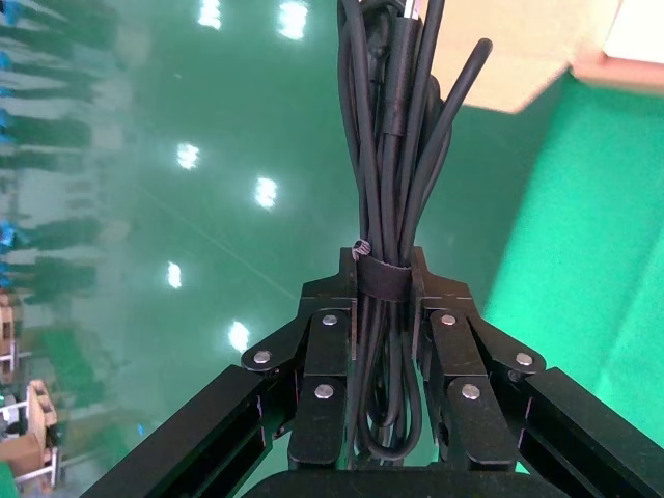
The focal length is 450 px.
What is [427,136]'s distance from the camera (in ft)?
0.46

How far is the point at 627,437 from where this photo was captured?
3.23 inches

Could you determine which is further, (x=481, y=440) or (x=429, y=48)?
(x=429, y=48)

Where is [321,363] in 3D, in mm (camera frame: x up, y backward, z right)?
(-26, -104, -2)

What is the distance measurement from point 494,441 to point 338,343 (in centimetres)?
4.4

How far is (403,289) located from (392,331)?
0.02 m

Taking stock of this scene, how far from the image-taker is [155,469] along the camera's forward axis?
0.257 feet

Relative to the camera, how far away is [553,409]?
9.2 cm

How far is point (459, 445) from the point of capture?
0.266 ft

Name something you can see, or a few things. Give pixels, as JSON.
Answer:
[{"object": "data cable", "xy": [396, 157]}]

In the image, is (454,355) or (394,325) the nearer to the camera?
(454,355)

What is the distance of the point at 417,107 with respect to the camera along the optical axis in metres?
0.13

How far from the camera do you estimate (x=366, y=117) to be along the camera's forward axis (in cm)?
13.7

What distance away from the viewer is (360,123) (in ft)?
0.46

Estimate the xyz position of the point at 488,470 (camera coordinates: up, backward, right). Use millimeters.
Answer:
(-38, -75, 27)

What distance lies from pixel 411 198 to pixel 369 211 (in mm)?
14

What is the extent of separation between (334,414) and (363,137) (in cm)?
8.5
